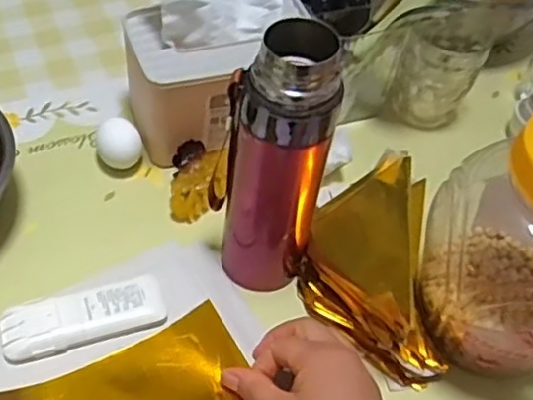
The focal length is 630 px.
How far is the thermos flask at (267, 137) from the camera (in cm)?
44.7
